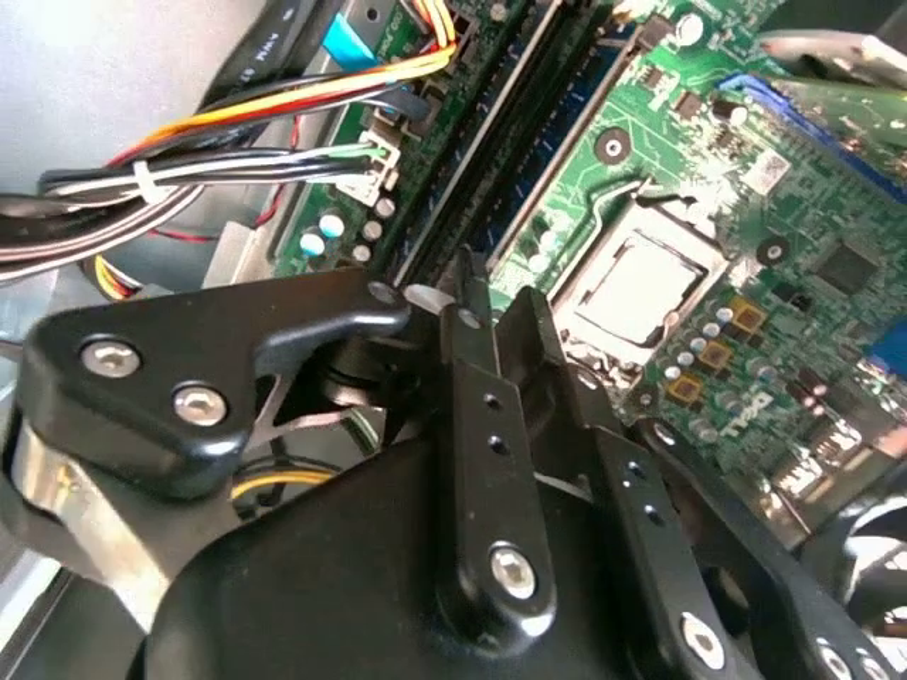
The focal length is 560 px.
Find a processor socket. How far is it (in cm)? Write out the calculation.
Location: (644, 275)
Endpoints: (585, 345), (683, 223)
Apparent size = √((683 − 585)² + (345 − 223)²) = 156 px
Actual size ≈ 5.5 cm
Depth = focal length × actual size ÷ apparent size = 560 × 5.5 ÷ 156 = 19.7 cm
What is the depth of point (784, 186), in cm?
19.2
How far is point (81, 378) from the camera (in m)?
0.066
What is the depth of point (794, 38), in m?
0.131
